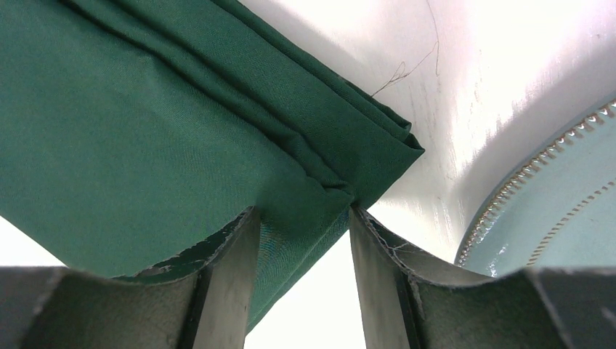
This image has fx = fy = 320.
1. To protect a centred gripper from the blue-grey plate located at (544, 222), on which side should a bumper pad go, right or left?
right
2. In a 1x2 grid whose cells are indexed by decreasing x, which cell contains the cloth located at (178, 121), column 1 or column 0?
column 1
